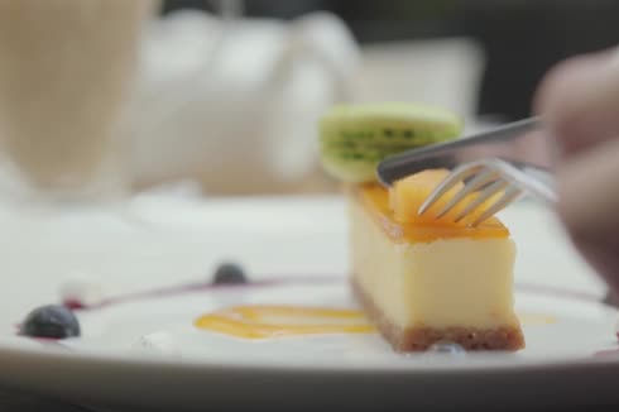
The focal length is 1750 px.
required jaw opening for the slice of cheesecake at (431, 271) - 3.8 cm
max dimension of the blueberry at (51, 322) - 1.4 cm
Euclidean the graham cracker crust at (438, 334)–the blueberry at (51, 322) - 9.2 cm
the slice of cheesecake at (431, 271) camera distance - 41.5 cm
